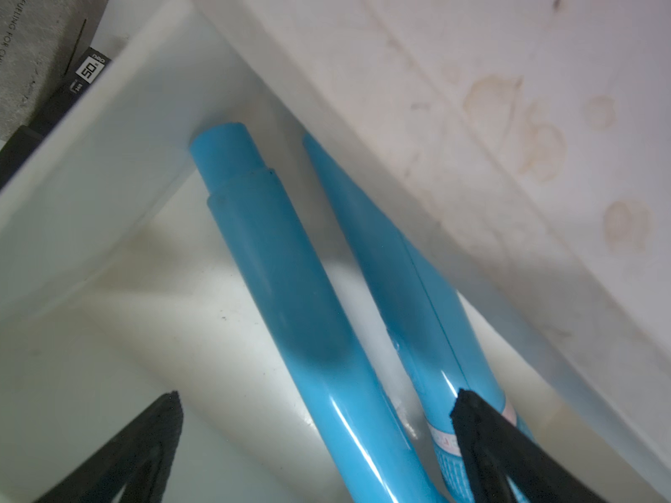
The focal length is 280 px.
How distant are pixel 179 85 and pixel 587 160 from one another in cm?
10.7

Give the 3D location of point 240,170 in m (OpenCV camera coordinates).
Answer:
(-0.035, -0.028, 0.102)

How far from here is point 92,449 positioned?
9.4cm

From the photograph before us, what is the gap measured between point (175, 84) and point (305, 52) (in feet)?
0.16

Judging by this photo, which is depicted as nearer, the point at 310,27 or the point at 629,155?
the point at 310,27

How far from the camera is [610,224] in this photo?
2.90 inches

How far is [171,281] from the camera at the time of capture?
12.5cm

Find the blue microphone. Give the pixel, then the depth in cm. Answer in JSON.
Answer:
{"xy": [400, 269], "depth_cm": 11.1}

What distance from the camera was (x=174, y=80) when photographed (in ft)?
0.24

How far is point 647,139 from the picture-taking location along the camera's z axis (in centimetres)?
7.4

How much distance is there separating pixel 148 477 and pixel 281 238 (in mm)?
78

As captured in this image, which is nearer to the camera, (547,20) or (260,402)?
(547,20)

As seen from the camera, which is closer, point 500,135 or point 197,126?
point 500,135

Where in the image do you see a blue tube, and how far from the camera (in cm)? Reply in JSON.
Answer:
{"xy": [291, 283], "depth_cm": 10.7}

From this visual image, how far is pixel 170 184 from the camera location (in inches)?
4.45

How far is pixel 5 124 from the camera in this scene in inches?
8.29

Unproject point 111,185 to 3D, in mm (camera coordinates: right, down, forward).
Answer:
(-71, -19, 84)

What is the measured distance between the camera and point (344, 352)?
113mm
